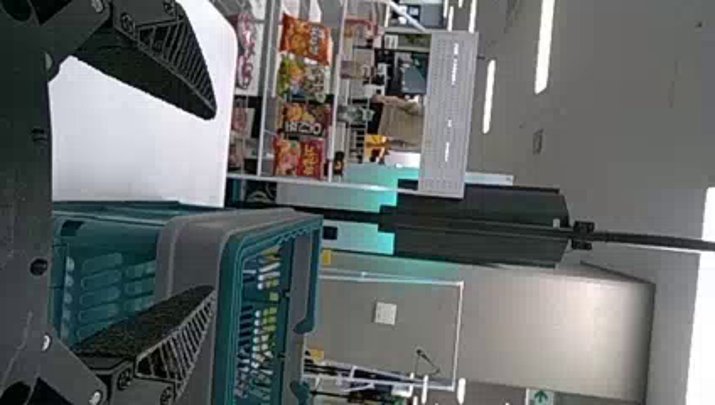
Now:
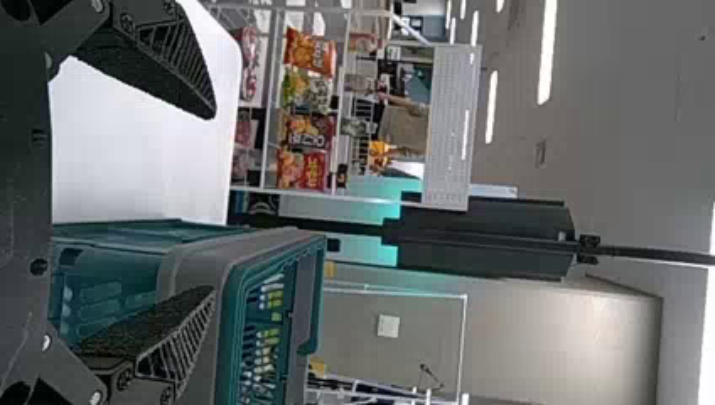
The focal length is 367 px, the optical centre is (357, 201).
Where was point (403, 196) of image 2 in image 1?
[400, 184]
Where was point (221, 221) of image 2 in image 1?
[219, 204]
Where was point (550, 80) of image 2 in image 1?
[548, 66]
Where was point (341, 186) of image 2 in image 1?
[338, 173]
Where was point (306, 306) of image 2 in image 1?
[302, 285]
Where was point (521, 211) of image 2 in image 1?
[516, 198]
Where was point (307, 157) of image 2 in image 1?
[304, 145]
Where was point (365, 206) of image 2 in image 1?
[361, 194]
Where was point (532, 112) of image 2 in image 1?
[529, 99]
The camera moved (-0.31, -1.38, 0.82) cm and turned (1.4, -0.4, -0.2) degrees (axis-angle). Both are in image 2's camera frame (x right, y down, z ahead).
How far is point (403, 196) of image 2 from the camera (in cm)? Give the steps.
Match in image 1: (400, 184)
Lens distortion: small
Corrected for the turn = (400, 184) rotated by (-1.4, 0.4, 0.2) degrees = (403, 193)
Parallax in y = 193 - 196 = -3 px, too small to triangulate
Estimated depth: about 164.5 cm
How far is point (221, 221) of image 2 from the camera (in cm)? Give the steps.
Match in image 1: (219, 204)
Lens distortion: small
Corrected for the turn = (219, 204) rotated by (-1.4, 0.4, 0.2) degrees = (222, 212)
Parallax in y = 212 - 221 = -9 px, too small to triangulate
Estimated depth: about 71.7 cm
